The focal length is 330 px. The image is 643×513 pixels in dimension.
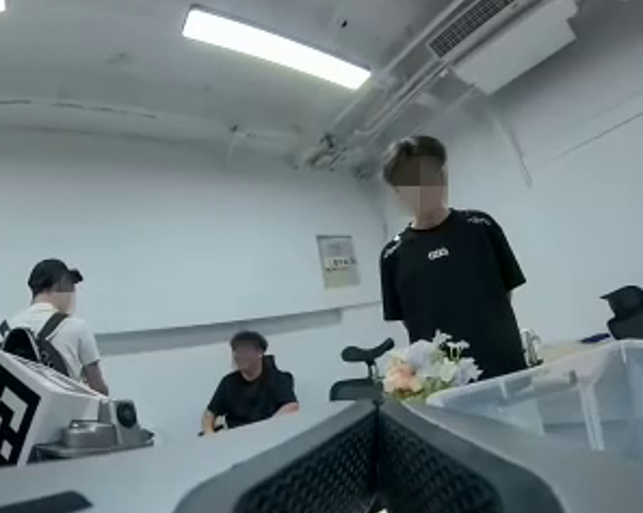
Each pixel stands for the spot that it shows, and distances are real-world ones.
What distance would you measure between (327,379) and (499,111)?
9.532 feet

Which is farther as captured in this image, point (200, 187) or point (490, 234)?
point (200, 187)

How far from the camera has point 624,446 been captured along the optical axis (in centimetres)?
42.3

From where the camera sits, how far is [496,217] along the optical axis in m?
2.600

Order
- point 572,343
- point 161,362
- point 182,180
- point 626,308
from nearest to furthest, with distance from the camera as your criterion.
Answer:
point 626,308, point 572,343, point 161,362, point 182,180

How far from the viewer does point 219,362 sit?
2571mm

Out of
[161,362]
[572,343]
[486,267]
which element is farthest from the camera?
[161,362]

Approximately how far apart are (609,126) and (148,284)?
3654 mm

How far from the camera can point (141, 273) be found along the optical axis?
243.2 centimetres

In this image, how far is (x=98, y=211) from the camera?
2374mm

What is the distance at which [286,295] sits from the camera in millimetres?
2970

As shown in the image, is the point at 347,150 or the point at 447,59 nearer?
the point at 447,59

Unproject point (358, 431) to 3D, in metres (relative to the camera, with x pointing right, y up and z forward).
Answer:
(0.011, -0.058, 0.101)

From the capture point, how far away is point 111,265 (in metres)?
2.332

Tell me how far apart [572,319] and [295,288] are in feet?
7.769

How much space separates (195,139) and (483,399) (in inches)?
121.38

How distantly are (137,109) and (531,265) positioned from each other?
11.009 feet

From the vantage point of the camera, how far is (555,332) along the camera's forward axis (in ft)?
7.184

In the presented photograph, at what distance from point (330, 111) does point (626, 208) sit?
109.99 inches

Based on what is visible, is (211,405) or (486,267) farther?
(211,405)

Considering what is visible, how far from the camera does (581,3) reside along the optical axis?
61.63 inches

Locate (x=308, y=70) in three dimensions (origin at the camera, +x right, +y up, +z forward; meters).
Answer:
(-0.115, 1.208, 1.970)

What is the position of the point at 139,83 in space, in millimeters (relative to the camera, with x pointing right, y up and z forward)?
(-1514, 1365, 2362)
